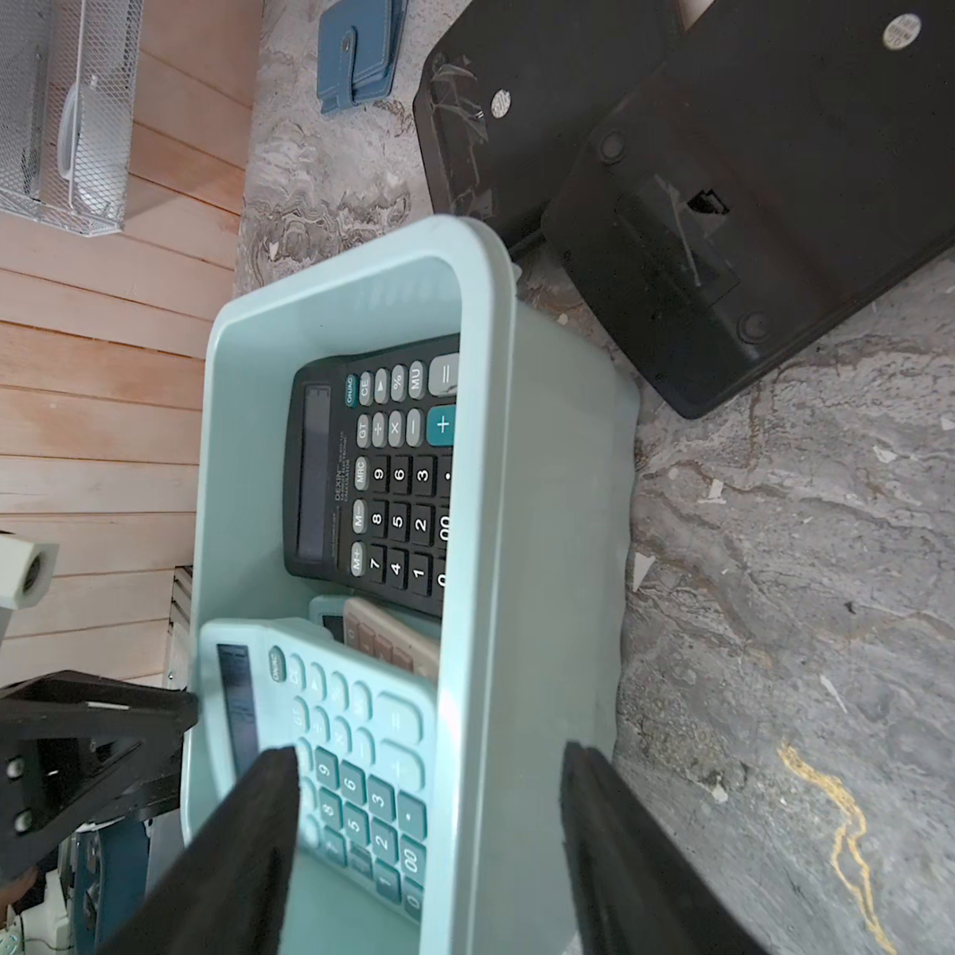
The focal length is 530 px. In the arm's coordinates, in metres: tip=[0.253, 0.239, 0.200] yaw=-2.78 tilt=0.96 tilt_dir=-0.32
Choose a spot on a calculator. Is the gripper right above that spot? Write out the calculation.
Calculator: pixel (371, 406)
Going straight down, the gripper lands at: (771, 631)
Gap right in the image ≈ -0.159 m
Gap up in the image ≈ 0.097 m
Image right, in the arm's axes = (cos(yaw), sin(yaw)) = (cos(-2.78), sin(-2.78)) = (-0.935, -0.354)
Image up, in the arm's axes = (-sin(yaw), cos(yaw)) = (0.354, -0.935)
Move = gap right * image right + gap up * image up = -0.159 * (-0.935, -0.354) + 0.097 * (0.354, -0.935) = (0.183, -0.034) m
New position = tip + move = (0.253, 0.239) + (0.183, -0.034) = (0.436, 0.205) m
Length of the move = sqrt(0.183^2 + (-0.034)^2) = 0.186 m
Lined up (within 0.02 m)? 0.186 >= 0.02, so no
